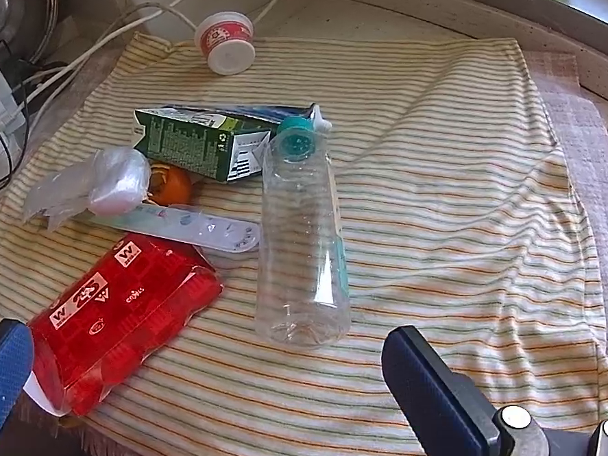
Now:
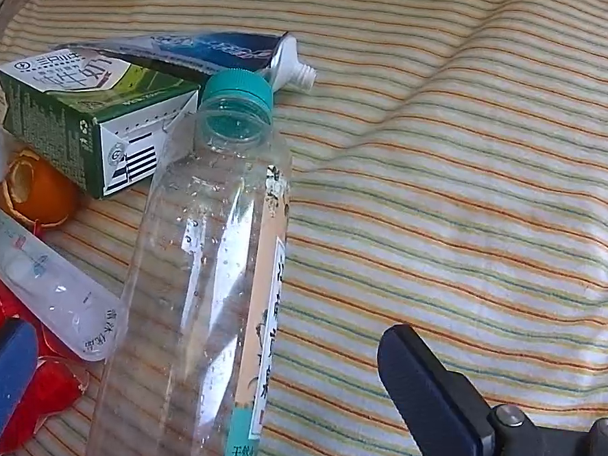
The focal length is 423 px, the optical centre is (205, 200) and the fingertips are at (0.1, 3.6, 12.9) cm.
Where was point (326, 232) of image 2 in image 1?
[351, 193]
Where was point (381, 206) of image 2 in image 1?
[378, 180]
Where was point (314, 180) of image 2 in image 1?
[341, 173]
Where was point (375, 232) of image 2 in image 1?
[377, 191]
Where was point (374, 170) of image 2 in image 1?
[371, 166]
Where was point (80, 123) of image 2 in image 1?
[220, 136]
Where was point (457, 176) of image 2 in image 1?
[415, 164]
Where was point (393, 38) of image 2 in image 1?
[372, 106]
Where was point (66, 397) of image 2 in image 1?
[211, 294]
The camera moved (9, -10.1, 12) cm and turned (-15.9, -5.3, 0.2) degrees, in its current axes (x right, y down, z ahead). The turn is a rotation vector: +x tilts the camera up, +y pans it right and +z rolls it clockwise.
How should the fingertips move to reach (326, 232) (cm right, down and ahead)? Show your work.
Match in image 1: (351, 193)
Lens distortion: small
Corrected for the turn = (351, 193) rotated by (15.9, 5.3, -0.2) degrees = (404, 68)
Disparity in y = 68 − 232 = -164 px
Pixels from centre = 68 − 200 = -132 px
Depth = (focal length × move down − pixels from centre × move ahead) ÷ disparity = (423 × (-10.1) − (-132) × 12) ÷ (-164) = (-4272.3 − (-1584)) ÷ (-164) = -2688.3 ÷ (-164) = 16.4 cm
Right of the camera = (x − centre x) × depth ÷ focal length = (326 − 205) × 16.4 ÷ 423 = 4.7 cm
Down from the camera = (y − centre y) × depth ÷ focal length = (232 − 200) × 16.4 ÷ 423 = 1.2 cm
Offset = (right, down, depth) − fingertips = (4.7, 1.2, 16.4) − (0.1, 3.6, 12.9) = (4.6, -2.4, 3.5) cm
Between the fingers? no
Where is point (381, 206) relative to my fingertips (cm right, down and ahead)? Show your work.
Match in image 1: (378, 180)
Lens distortion: small
Corrected for the turn = (378, 180) rotated by (15.9, 5.3, -0.2) degrees = (437, 53)
Disparity in y = 53 − 206 = -153 px
Pixels from centre = 53 − 200 = -147 px
Depth = (focal length × move down − pixels from centre × move ahead) ÷ disparity = (423 × (-10.1) − (-147) × 12) ÷ (-153) = (-4272.3 − (-1764)) ÷ (-153) = -2508.3 ÷ (-153) = 16.4 cm
Right of the camera ≈ 7.3 cm
Down from the camera ≈ 0.2 cm
Offset = (right, down, depth) − fingertips = (7.3, 0.2, 16.4) − (0.1, 3.6, 12.9) = (7.2, -3.4, 3.5) cm
Between the fingers? no
